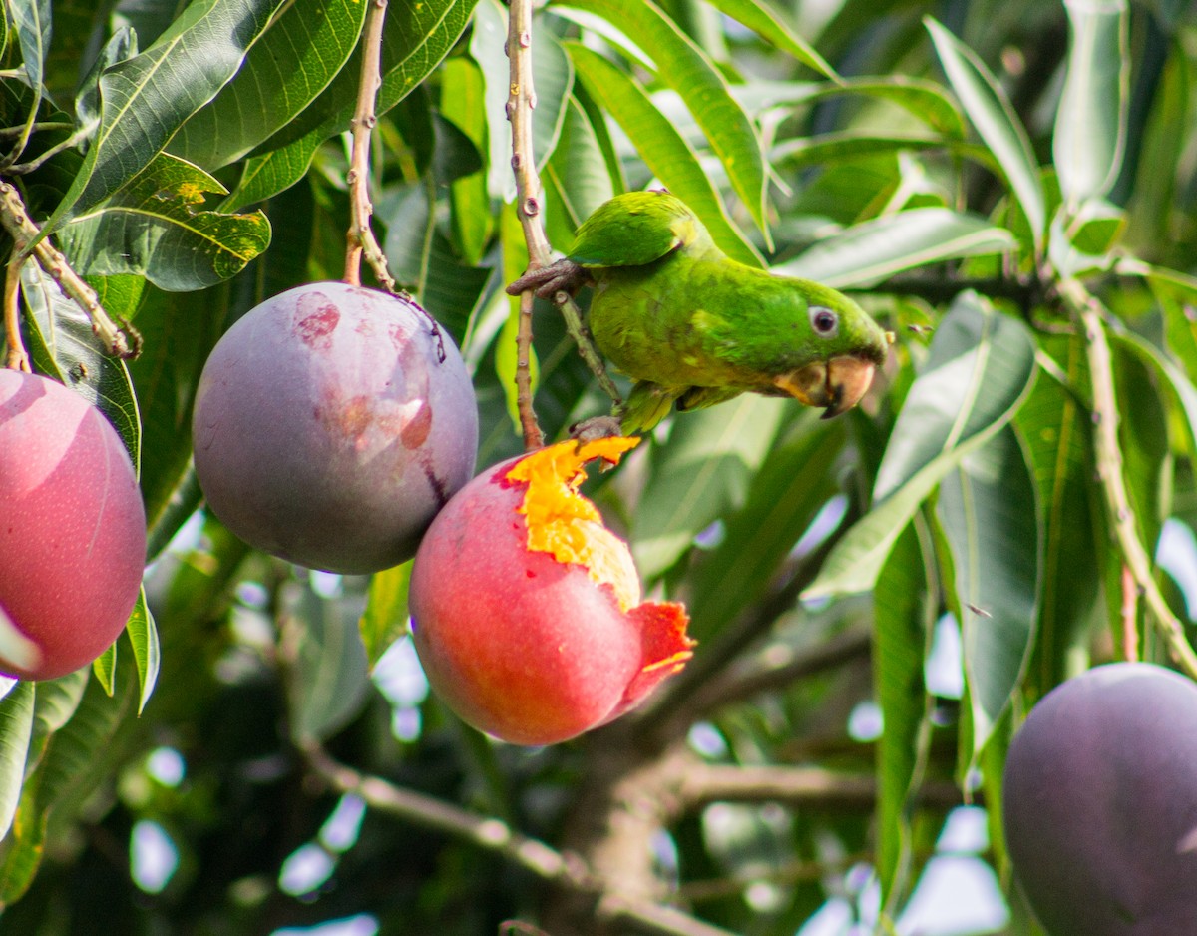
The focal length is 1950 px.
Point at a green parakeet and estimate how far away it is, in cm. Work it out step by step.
Position in the image: (705, 316)
Opposite edges: (526, 273), (870, 381)
Span in the image = sqrt((870 - 526)^2 + (381 - 273)^2) = 361 px
Actual span: about 12.7 cm
Depth = focal length * actual span / span in the image = 1950 * 12.7 / 361 = 68.6 cm
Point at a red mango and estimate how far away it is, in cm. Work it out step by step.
Position in the image: (539, 604)
Opposite edges: (498, 465), (575, 735)
Span in the image = sqrt((575 - 498)^2 + (735 - 465)^2) = 281 px
Actual span: about 8.8 cm
Depth = focal length * actual span / span in the image = 1950 * 8.8 / 281 = 61.1 cm
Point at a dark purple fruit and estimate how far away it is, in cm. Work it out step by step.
Position in the image: (333, 426)
Opposite edges: (292, 560), (376, 292)
Span in the image = sqrt((376 - 292)^2 + (560 - 292)^2) = 281 px
Actual span: about 8.8 cm
Depth = focal length * actual span / span in the image = 1950 * 8.8 / 281 = 61.1 cm
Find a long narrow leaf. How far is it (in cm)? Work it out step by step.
Position in the image: (993, 570)
Opposite edges: (988, 742), (993, 438)
Span in the image = sqrt((993 - 988)^2 + (742 - 438)^2) = 304 px
Actual span: about 13.2 cm
Depth = focal length * actual span / span in the image = 1950 * 13.2 / 304 = 84.7 cm
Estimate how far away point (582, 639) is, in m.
0.608
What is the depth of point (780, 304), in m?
0.686
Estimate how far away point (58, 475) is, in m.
0.580
